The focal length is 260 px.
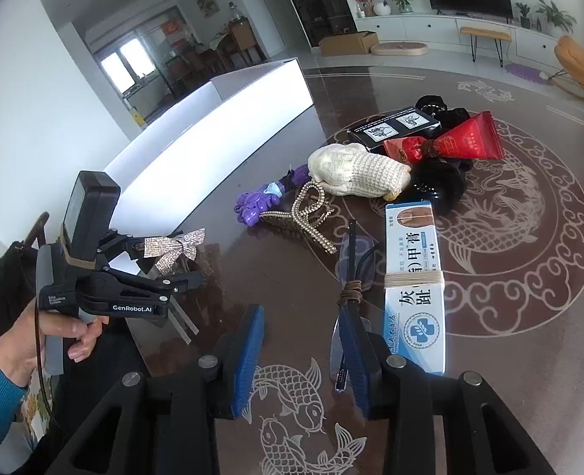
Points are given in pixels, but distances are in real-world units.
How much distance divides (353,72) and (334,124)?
27.7 centimetres

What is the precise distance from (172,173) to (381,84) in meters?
0.425

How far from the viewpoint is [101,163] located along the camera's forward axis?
5.295ft

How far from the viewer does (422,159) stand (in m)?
0.226

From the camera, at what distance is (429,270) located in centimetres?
16.4

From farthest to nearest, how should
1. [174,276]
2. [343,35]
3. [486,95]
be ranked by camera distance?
[343,35]
[486,95]
[174,276]

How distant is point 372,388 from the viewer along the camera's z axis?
0.066 m

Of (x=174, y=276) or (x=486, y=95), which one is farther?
(x=486, y=95)

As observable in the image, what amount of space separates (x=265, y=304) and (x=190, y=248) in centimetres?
12.3

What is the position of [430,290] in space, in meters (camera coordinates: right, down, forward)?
(0.093, 0.035, 0.156)

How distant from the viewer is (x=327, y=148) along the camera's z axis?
26.4 centimetres

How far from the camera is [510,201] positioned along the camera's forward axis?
0.192 meters

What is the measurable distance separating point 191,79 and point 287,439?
527.7cm

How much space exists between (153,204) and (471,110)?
1.622 feet

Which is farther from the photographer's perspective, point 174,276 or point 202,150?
point 202,150

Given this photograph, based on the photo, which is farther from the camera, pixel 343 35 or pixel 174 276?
pixel 343 35

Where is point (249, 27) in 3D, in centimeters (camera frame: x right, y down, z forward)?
(-73.7, -351.1, 326.7)

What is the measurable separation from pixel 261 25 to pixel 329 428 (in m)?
4.939

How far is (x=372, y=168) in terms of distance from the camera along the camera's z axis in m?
0.231

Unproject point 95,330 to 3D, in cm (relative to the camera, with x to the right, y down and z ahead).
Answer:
(-20.2, 9.2, 19.9)

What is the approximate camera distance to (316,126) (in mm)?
401

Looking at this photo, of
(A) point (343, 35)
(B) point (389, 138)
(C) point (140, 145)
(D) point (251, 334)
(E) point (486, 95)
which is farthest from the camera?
(A) point (343, 35)

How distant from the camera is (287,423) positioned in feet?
0.515
